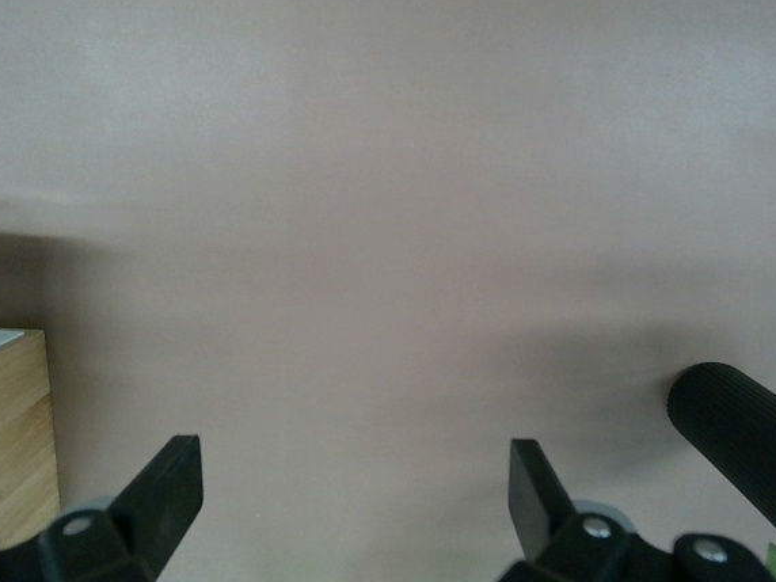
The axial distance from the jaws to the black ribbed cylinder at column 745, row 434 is 28.1 cm.
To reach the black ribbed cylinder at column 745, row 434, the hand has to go right.
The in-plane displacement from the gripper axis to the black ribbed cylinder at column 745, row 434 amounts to 32.4 cm to the right and 13.1 cm down.
